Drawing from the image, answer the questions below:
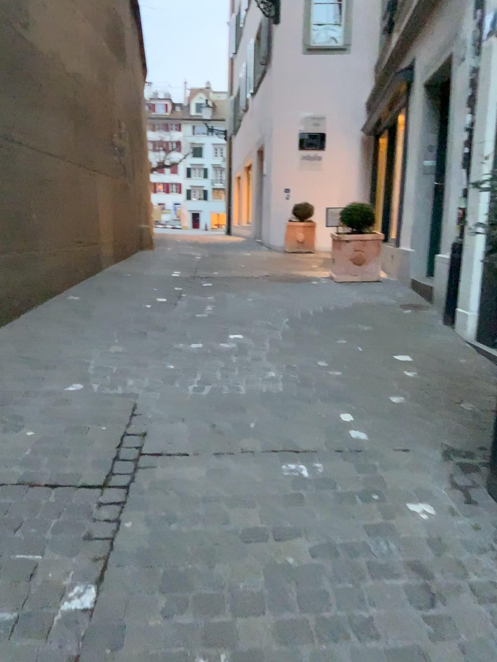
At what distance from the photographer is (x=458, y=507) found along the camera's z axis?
206 centimetres

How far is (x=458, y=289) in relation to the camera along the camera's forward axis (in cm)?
424

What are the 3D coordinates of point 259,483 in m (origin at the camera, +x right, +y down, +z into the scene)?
(0.05, 0.64, 2.22)

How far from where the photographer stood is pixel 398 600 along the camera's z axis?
160 cm

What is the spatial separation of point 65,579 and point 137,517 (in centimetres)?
36

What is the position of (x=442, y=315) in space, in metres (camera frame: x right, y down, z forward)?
(1.58, -0.07, 4.45)

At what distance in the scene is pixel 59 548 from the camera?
1829 mm

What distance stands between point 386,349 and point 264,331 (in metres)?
0.97

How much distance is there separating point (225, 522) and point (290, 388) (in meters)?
1.34

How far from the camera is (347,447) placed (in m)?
2.52

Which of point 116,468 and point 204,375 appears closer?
point 116,468

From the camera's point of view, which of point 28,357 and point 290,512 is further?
point 28,357

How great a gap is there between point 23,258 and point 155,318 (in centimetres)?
119

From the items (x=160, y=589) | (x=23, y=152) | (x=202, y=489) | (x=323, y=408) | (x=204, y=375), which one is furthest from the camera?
(x=23, y=152)

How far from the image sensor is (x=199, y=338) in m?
4.18

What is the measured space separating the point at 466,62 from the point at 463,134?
1.65 ft

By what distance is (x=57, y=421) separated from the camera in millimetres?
2736

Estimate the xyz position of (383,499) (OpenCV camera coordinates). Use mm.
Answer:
(518, 670, 2105)

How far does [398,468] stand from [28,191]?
12.7 ft

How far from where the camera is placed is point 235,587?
167 cm

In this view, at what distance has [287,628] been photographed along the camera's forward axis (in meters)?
1.53

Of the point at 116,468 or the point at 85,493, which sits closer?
the point at 85,493

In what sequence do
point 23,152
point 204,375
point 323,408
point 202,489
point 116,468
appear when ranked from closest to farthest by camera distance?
1. point 202,489
2. point 116,468
3. point 323,408
4. point 204,375
5. point 23,152
